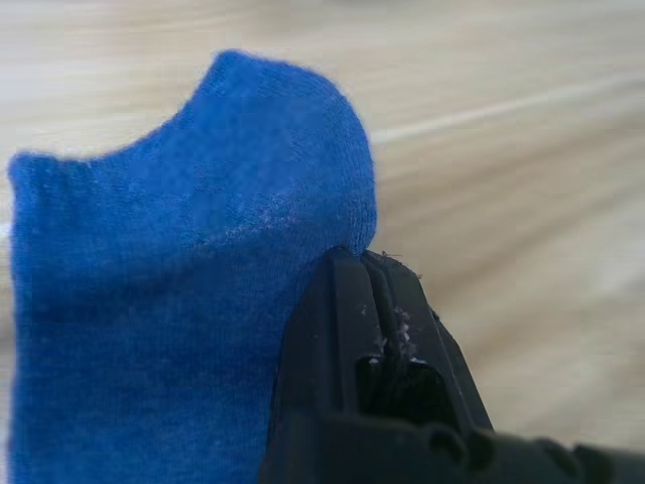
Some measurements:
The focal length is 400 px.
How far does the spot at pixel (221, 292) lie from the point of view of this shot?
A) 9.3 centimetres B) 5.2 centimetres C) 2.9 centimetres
A) 9.3 centimetres
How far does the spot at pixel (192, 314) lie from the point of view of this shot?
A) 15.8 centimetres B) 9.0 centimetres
B) 9.0 centimetres
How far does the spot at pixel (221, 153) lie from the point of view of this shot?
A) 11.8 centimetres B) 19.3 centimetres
A) 11.8 centimetres
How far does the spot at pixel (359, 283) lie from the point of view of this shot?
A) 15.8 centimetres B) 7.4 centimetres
B) 7.4 centimetres
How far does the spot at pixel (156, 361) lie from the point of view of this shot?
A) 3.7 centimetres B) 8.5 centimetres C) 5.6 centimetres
B) 8.5 centimetres
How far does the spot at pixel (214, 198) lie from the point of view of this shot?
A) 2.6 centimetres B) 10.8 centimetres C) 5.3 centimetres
B) 10.8 centimetres
